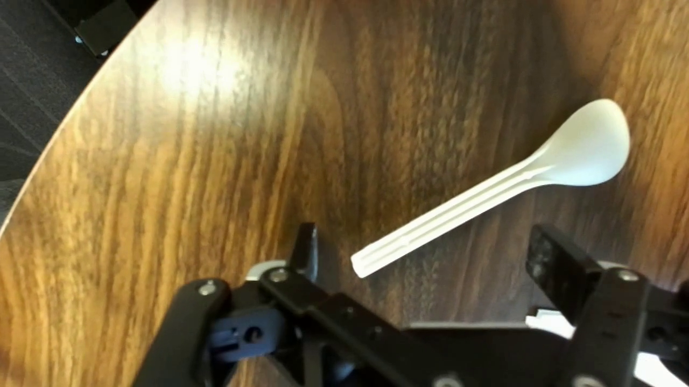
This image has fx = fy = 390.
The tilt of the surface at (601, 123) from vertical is 73°.
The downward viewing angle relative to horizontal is 73°.
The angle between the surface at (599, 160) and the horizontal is 8°.
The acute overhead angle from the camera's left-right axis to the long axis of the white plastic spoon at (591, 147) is 25°.
